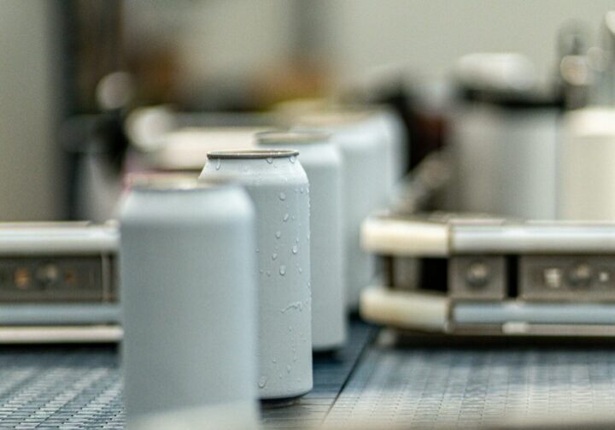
| the can lid at 172,182 camera depth | 0.99 m. |
| depth of the spot at pixel 568,227 | 1.32 m. |
| the spot at pixel 465,273 to the blurry can at 278,264 dist | 0.24 m. |
| straight-line distance the can lid at 172,182 to the spot at pixel 263,243 | 0.15 m. |
| the blurry can at 278,264 distance from lens | 1.13 m. |
